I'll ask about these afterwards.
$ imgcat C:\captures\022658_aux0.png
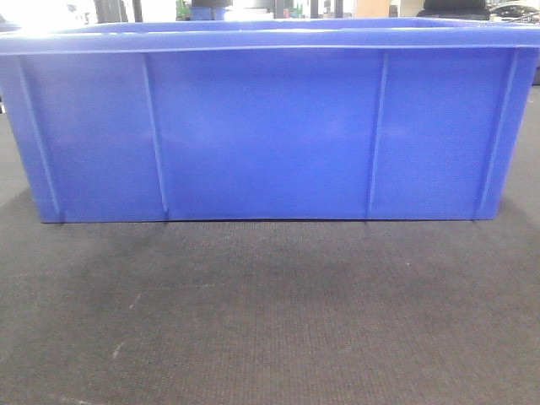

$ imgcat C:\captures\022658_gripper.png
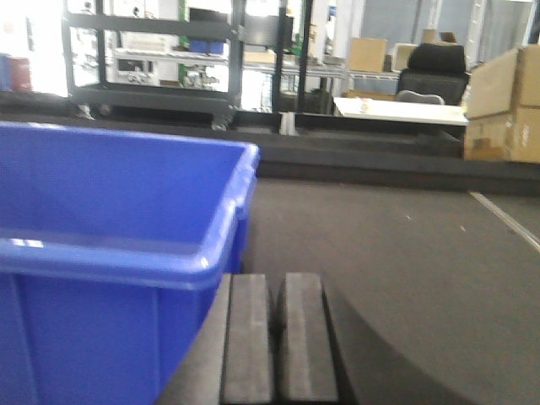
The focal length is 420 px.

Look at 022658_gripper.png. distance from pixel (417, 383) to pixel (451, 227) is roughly 0.79 m
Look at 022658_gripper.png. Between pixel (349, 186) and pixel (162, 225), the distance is 0.48 m.
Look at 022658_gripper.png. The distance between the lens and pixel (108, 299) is 0.30 m.
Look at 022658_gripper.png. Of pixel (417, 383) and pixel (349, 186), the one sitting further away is pixel (349, 186).
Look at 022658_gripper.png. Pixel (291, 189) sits 0.91 m from the camera.
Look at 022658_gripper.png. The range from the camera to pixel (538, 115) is 0.91 m.
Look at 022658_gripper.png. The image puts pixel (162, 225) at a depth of 0.62 m.
